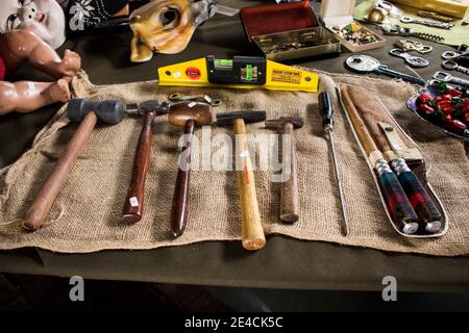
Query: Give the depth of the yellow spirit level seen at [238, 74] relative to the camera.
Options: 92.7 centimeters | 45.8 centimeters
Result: 92.7 centimeters
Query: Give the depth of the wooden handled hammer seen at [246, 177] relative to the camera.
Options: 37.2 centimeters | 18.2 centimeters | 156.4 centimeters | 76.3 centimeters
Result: 76.3 centimeters
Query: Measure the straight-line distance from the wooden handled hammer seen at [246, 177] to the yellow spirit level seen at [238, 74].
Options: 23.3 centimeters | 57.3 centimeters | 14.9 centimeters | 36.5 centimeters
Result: 23.3 centimeters
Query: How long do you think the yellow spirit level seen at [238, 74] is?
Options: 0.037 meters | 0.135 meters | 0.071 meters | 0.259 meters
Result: 0.259 meters
